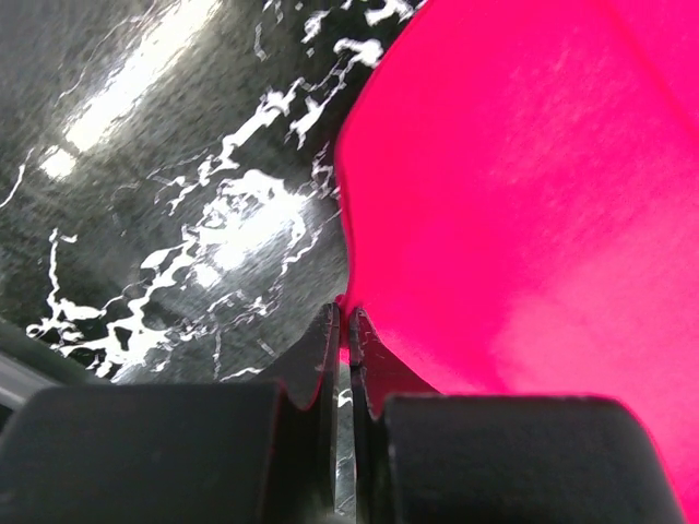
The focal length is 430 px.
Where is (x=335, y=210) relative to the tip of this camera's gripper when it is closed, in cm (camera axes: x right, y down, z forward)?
(-0.6, -4.8, 7.0)

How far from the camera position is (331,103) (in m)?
0.195

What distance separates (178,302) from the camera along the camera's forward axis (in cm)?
23.1

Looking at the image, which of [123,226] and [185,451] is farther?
[123,226]

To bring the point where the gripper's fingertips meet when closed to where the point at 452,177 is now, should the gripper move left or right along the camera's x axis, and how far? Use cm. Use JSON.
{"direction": "right", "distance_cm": 5.3}

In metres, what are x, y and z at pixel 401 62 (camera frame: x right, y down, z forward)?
(0.022, -0.091, 0.189)

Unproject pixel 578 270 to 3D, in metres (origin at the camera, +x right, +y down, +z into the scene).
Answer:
(0.136, 0.002, 0.253)

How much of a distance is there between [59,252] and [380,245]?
16.1cm

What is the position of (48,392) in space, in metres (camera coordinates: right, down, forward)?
(-0.025, 0.010, 0.034)

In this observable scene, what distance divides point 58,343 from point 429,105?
0.233 m

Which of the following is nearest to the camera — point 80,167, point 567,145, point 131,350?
point 80,167

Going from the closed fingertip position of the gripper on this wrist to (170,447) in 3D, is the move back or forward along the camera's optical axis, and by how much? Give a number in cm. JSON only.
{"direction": "back", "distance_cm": 11.6}

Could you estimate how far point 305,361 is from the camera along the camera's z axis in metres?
0.097

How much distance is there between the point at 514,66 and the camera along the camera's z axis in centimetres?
19.6

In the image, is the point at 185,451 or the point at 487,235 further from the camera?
the point at 487,235

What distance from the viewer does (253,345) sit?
251 millimetres

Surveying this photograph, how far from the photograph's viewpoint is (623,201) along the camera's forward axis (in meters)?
0.237

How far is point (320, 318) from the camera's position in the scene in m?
0.134

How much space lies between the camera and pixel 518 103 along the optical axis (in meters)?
0.204

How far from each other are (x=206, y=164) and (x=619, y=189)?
21.9 centimetres

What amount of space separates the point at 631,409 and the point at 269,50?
190 millimetres

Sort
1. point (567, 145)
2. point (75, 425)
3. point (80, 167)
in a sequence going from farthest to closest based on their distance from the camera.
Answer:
point (567, 145), point (80, 167), point (75, 425)

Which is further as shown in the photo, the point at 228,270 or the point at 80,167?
the point at 228,270

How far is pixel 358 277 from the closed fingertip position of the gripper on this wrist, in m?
0.081

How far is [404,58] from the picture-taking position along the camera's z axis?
18.8cm

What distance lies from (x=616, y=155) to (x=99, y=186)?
0.855 feet

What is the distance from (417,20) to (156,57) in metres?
0.112
